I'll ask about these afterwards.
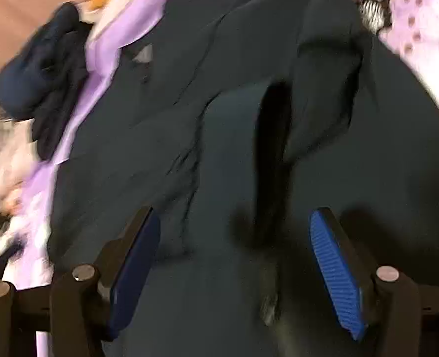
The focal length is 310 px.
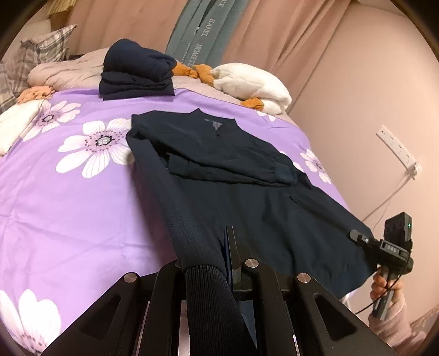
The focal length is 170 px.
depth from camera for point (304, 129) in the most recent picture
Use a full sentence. Seen from the camera, point (304, 129) in the most recent picture lies at a depth of 1316 mm.
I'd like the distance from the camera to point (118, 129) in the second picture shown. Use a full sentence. Point (118, 129) in the second picture shown appears at a camera distance of 384 mm.
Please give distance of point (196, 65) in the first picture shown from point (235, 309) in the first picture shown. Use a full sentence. The Euclidean distance from point (196, 65) in the first picture shown to point (235, 309) in the first picture shown measures 203 mm.
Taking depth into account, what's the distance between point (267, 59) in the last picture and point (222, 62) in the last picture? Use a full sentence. The distance from point (267, 59) in the last picture to point (222, 62) in the last picture is 383 mm.
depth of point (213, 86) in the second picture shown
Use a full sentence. Seen from the camera, point (213, 86) in the second picture shown lies at a depth of 754 mm.
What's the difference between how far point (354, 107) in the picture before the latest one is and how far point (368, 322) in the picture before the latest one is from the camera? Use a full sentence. The difference in camera distance, point (354, 107) in the picture before the latest one minus point (368, 322) in the picture before the latest one, is 83 mm.
